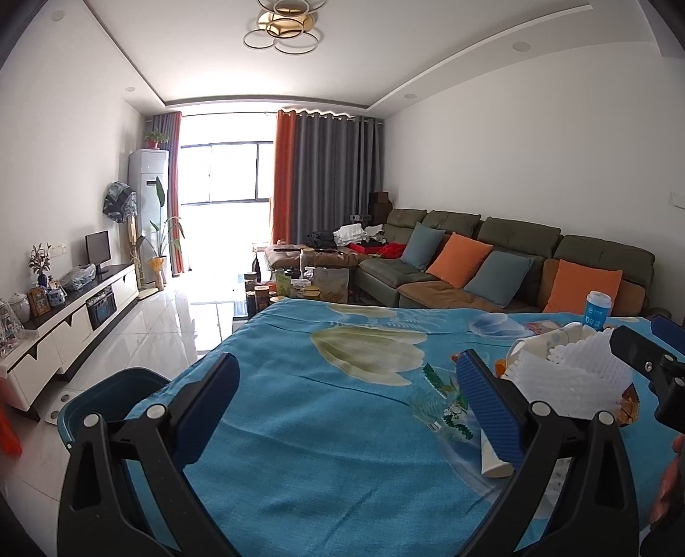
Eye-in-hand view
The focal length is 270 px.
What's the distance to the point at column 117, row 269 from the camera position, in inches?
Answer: 76.7
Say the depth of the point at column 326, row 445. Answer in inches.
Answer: 7.3
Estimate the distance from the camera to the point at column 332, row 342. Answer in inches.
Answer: 14.0
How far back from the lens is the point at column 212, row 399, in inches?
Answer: 3.2
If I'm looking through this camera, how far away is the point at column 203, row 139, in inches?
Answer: 124.1
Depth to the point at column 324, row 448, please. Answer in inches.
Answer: 7.2
